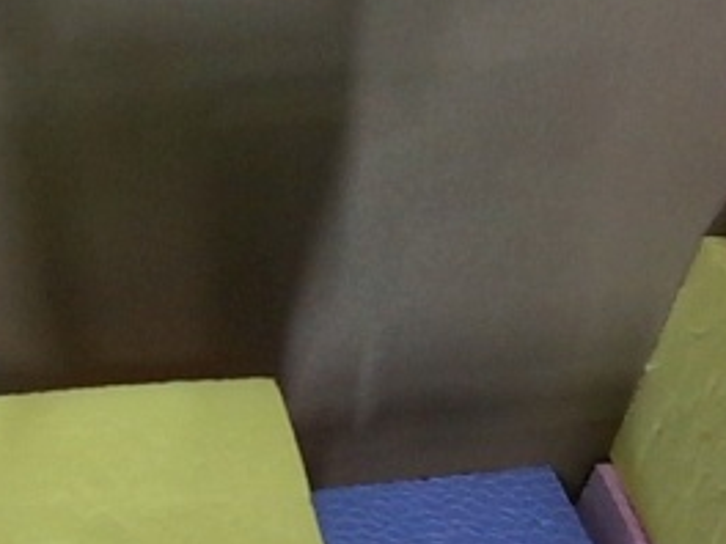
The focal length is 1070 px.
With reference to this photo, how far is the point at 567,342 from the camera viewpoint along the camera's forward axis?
0.233 meters

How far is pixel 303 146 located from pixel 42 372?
0.066m

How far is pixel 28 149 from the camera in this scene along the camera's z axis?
6.62 inches

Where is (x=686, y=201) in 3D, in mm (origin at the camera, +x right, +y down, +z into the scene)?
(61, -13, 219)

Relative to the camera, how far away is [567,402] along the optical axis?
24.6 centimetres

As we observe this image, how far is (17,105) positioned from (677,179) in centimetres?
12.5

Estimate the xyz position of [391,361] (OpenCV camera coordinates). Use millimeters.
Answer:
(5, 18, 221)

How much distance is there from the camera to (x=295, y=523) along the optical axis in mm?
140

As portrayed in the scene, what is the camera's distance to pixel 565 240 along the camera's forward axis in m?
0.215

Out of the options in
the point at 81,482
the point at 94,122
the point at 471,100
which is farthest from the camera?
the point at 471,100

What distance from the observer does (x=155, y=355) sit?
0.661 feet

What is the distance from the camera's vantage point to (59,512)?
137 millimetres

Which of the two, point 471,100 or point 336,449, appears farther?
point 336,449

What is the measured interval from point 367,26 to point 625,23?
0.150 feet

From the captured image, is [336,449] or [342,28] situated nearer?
[342,28]

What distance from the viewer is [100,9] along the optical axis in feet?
0.522

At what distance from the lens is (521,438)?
0.249m

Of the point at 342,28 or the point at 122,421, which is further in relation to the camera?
the point at 342,28

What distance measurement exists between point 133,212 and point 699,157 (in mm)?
107

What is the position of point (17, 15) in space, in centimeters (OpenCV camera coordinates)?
(-5.2, -3.9, 15.5)

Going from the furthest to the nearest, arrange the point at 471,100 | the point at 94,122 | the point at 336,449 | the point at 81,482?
the point at 336,449, the point at 471,100, the point at 94,122, the point at 81,482

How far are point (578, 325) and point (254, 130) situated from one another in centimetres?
8.9

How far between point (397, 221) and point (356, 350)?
0.102 feet
